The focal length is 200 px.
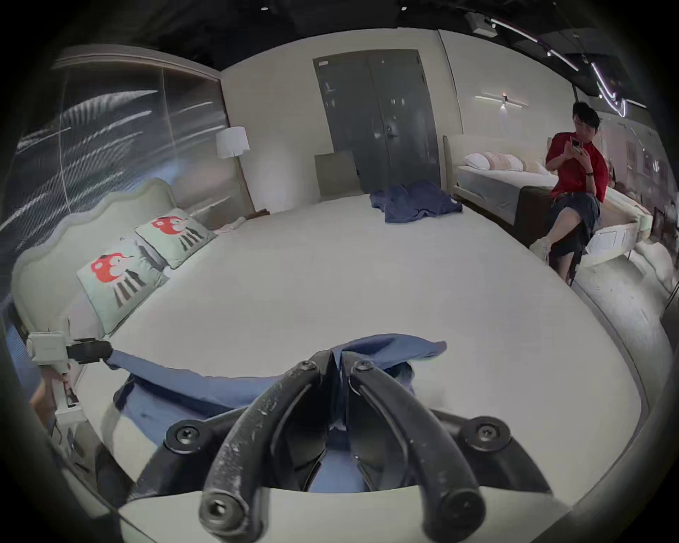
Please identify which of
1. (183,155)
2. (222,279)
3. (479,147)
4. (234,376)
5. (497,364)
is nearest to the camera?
(497,364)

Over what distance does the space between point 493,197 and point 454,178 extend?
91.0cm

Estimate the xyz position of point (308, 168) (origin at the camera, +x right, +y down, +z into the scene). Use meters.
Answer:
(-0.412, -1.404, 2.479)

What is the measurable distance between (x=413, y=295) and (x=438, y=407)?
21.2cm

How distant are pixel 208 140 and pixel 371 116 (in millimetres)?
2084

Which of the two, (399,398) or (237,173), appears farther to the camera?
(237,173)

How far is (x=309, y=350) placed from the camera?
301mm

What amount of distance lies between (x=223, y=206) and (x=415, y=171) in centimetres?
256.5

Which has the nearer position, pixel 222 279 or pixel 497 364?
pixel 497 364

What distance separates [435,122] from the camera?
2041 millimetres

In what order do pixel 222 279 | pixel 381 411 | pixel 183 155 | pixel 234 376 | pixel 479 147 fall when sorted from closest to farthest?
1. pixel 381 411
2. pixel 234 376
3. pixel 222 279
4. pixel 183 155
5. pixel 479 147

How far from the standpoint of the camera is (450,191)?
96.14 inches

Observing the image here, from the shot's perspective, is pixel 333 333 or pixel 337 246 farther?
pixel 337 246

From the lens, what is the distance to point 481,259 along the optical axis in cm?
40.2

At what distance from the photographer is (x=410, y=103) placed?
6.374ft

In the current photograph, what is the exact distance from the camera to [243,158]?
2365mm

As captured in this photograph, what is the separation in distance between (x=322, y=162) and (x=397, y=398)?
1950 mm

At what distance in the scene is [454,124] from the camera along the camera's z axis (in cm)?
200.0

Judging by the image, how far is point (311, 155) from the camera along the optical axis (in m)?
2.39

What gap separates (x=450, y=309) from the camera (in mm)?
308

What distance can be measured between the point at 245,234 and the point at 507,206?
203.9cm

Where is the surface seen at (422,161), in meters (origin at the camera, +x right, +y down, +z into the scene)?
(1.163, -1.546, 2.375)

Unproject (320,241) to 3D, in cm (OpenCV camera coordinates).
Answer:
(-6.1, -10.0, 66.3)
